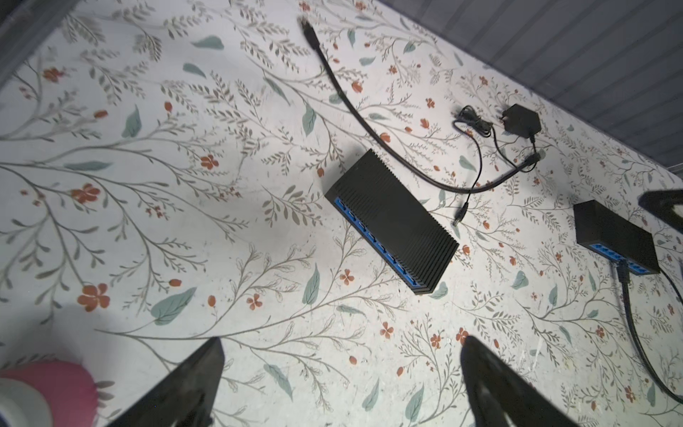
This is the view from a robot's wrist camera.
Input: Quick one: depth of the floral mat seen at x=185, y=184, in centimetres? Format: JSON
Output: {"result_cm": 21.5}
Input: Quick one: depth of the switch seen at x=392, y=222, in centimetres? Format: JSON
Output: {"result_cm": 24.4}
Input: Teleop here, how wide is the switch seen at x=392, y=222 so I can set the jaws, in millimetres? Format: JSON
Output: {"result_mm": 69}
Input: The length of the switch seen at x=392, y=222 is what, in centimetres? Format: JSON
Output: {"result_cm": 13.9}
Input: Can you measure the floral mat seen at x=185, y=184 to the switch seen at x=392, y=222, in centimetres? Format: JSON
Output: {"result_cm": 19.6}
